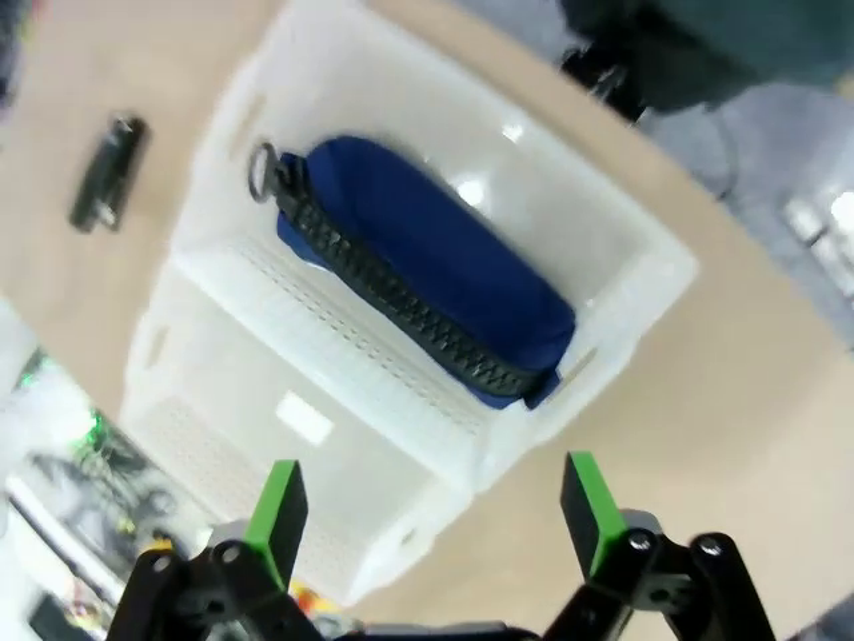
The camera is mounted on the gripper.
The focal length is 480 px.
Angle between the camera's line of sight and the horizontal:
66°
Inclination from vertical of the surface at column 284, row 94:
8°
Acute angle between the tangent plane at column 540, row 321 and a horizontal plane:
64°
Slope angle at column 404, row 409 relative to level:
82°
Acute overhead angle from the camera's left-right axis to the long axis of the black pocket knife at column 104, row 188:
58°
